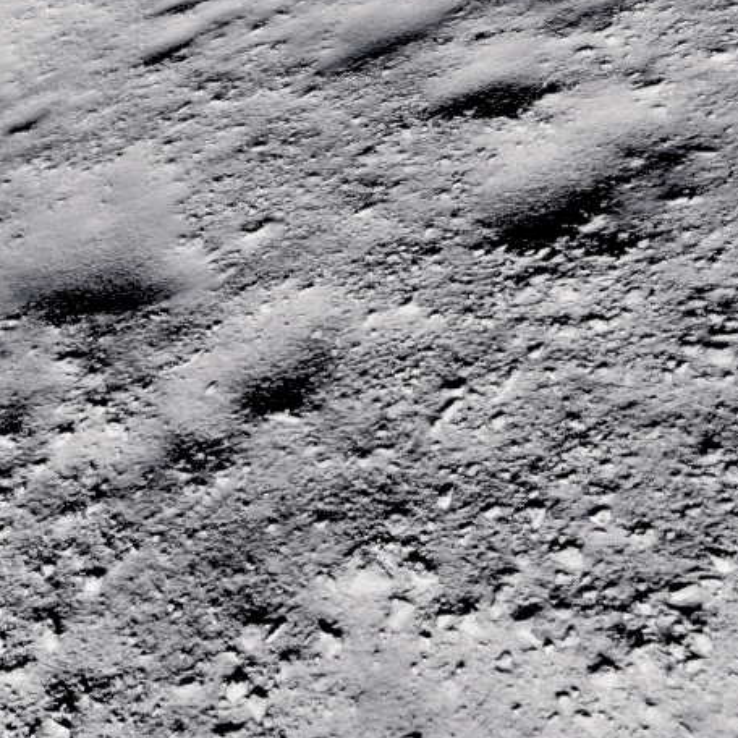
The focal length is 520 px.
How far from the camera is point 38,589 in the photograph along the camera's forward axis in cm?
181

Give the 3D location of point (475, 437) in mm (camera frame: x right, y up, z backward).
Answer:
(356, -234, -1724)

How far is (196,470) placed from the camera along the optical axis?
1.94 m

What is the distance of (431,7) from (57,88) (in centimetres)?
345

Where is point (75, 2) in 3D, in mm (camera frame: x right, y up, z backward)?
(-3353, 4172, -6162)

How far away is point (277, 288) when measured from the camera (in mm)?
2429

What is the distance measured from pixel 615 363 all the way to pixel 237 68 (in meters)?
3.75

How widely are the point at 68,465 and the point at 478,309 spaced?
1.77 metres

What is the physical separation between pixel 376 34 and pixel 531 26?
1.11 m

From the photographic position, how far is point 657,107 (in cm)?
249

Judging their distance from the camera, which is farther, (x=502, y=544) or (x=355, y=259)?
(x=355, y=259)

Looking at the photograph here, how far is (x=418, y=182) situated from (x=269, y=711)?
2.33 m

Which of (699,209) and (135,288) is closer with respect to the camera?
(699,209)

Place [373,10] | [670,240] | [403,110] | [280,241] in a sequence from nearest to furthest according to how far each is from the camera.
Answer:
[670,240] → [280,241] → [403,110] → [373,10]

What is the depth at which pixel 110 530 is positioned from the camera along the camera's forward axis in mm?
1879

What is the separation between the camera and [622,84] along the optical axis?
2664 millimetres

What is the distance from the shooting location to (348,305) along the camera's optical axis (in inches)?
88.7

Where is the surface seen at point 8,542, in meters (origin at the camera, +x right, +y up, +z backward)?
(-1.37, -0.67, -1.96)

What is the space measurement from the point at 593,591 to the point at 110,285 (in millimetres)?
2636

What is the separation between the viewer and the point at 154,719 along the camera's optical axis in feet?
4.76

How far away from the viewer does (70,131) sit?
13.7ft

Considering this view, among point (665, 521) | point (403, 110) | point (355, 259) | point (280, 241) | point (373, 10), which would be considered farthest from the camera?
point (373, 10)
